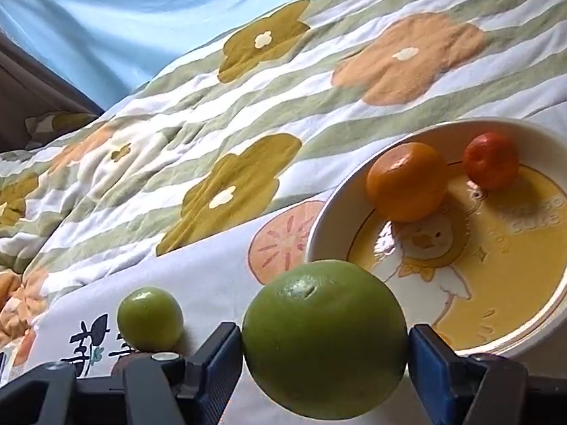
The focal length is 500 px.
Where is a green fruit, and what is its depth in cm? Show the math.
Position in the image: (322, 331)
Opposite edges: (243, 339), (407, 339)
Span in the image = 407 - 243 = 164 px
True span: about 4.5 cm
Depth = focal length * true span / span in the image = 500 * 4.5 / 164 = 13.7 cm
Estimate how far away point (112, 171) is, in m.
1.127
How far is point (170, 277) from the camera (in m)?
0.461
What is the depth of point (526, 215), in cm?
31.4
